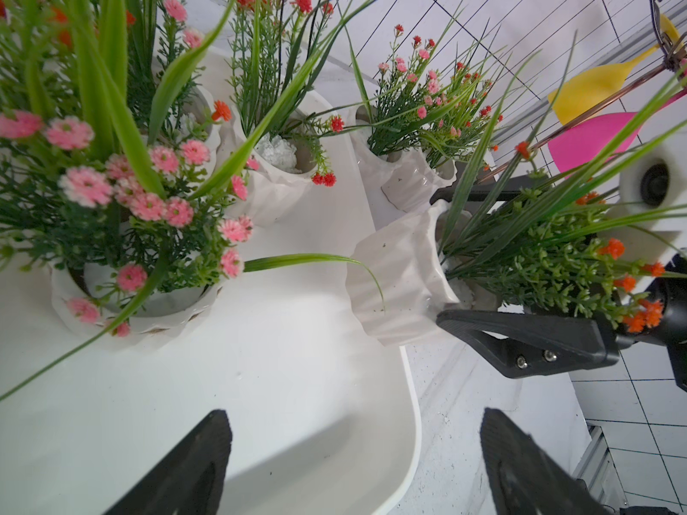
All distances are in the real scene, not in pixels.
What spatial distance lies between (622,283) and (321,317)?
0.23 metres

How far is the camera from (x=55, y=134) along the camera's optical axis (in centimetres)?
9.0

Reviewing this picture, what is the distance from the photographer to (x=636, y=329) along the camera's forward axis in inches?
5.43

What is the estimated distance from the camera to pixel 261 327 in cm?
25.7

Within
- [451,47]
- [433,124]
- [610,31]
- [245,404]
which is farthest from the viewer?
[610,31]

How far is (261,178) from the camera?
22.5 cm

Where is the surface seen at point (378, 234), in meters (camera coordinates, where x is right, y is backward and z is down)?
(0.025, -0.203, -0.015)

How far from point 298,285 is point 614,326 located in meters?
0.23

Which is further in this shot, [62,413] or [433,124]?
[433,124]

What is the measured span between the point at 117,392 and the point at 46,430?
3.3cm

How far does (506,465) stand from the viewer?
0.08 metres

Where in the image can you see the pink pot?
(137, 312)

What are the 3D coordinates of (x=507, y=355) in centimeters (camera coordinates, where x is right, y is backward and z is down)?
(10.7, -18.6, 6.0)

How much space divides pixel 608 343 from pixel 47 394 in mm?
310

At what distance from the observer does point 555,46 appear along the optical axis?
0.57 metres

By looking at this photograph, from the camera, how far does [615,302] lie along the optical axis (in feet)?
0.47

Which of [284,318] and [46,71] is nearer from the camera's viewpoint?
[46,71]

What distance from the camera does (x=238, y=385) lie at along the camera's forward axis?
23.3cm

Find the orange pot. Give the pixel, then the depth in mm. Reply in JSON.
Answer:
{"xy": [400, 276], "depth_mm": 185}
